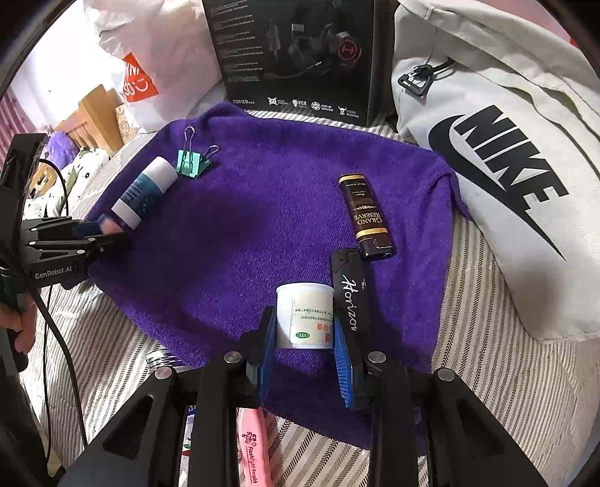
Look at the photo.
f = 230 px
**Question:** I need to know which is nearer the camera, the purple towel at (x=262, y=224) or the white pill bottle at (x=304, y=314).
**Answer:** white pill bottle

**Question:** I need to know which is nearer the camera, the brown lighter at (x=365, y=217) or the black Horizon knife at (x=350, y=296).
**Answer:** black Horizon knife

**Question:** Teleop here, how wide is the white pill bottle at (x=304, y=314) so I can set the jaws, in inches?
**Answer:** 1.1

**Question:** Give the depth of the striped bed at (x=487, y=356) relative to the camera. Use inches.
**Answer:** 4.6

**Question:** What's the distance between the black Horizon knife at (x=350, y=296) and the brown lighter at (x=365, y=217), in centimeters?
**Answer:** 6.1

